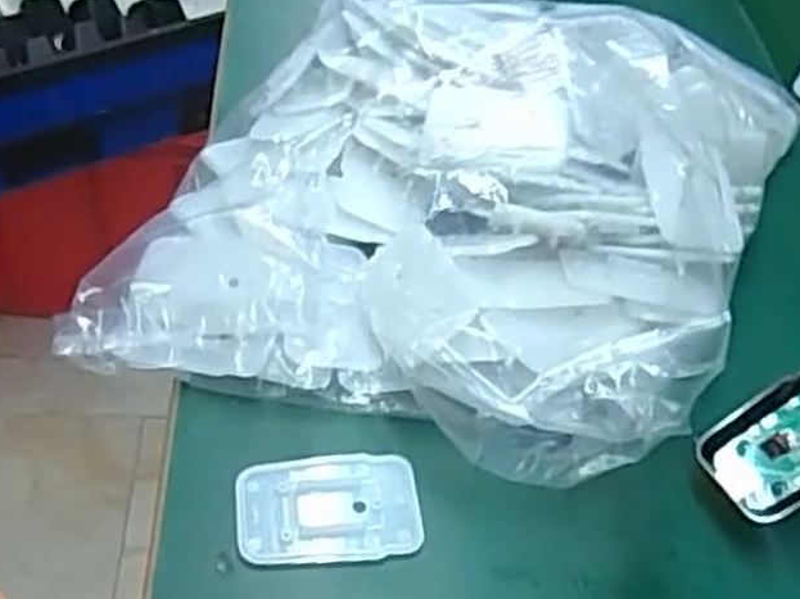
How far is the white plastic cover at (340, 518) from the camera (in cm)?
39.3
